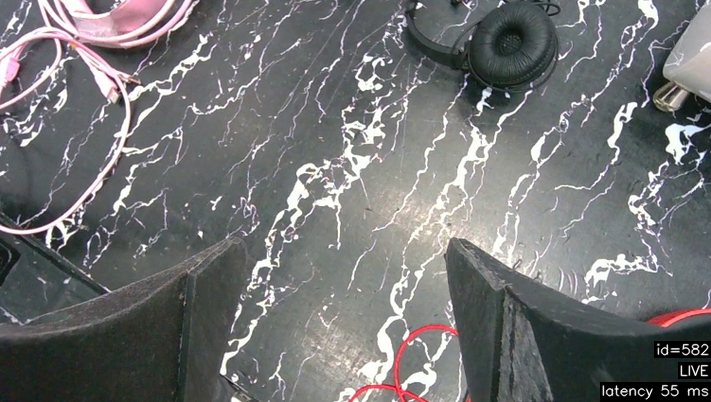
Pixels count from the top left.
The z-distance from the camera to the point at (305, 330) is 15.2 in.
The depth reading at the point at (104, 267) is 16.6 in.
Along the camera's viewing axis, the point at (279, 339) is 15.2 in out.
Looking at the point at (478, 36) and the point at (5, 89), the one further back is the point at (5, 89).
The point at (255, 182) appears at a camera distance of 16.5 in.
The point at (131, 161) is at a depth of 17.3 in.
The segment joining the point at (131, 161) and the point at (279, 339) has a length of 9.7 in.
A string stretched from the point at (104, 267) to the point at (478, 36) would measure 16.7 in.
